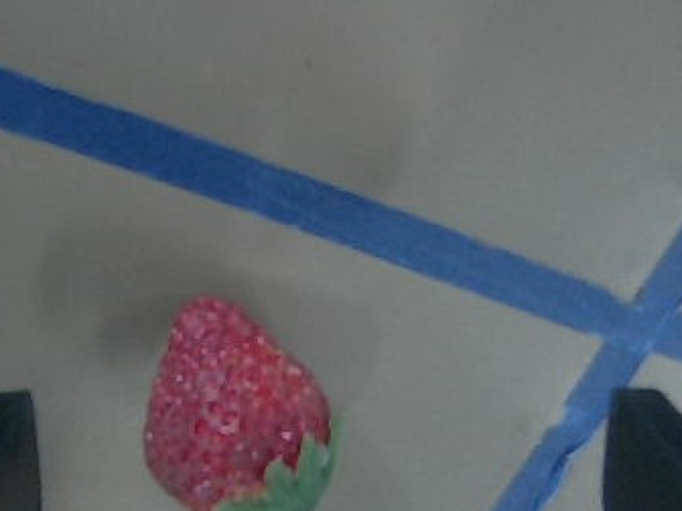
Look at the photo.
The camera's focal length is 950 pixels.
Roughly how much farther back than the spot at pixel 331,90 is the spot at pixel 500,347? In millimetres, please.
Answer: 29
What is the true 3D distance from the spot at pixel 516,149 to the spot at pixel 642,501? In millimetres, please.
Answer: 59
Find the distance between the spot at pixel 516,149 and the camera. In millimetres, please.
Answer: 162
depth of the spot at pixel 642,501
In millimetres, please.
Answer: 138
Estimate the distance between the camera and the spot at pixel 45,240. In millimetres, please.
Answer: 156
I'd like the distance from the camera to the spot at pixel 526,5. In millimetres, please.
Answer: 151
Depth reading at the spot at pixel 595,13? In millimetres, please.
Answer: 153
